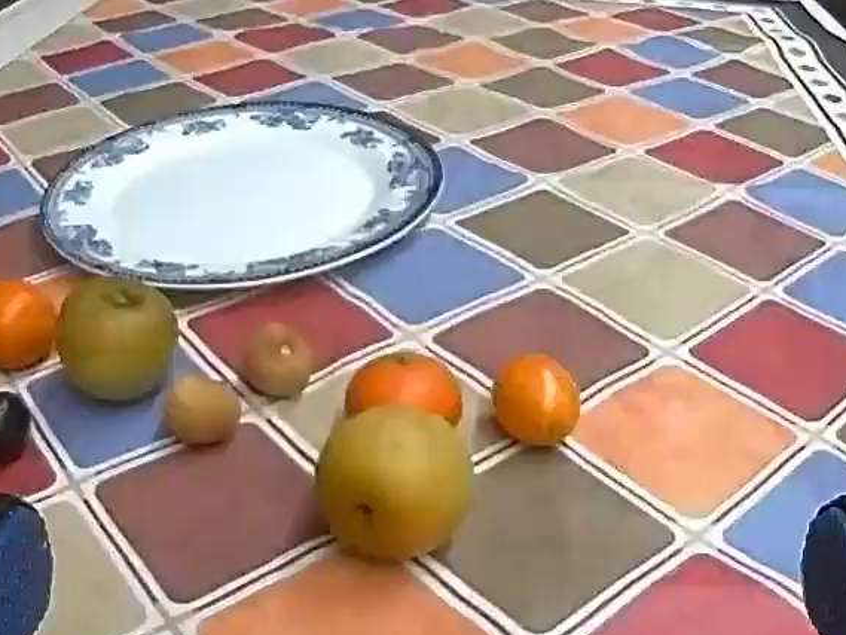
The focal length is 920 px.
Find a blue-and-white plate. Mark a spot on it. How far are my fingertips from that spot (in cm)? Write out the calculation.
Where the fingertips would meet: at (434, 480), depth ≈ 12.9 cm
Blue-and-white plate: at (244, 192), depth ≈ 50.0 cm
Ahead = object depth - fingertip depth = 50.0 - 12.9 = 37.1 cm
Right of the fingertips ≈ -10.1 cm
Down from the fingertips ≈ -5.6 cm
Distance = √(ahead² + right² + down²) = √(37.1² + (-10.1)² + (-5.6)²) = 38.9 cm
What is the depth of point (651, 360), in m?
0.373
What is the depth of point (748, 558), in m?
0.275
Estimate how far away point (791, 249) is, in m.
0.454
